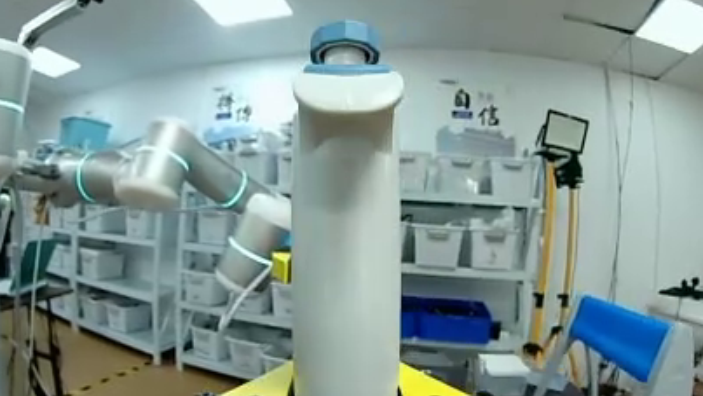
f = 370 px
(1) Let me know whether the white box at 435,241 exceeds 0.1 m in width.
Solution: yes
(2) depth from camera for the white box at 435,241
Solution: around 1.99 m
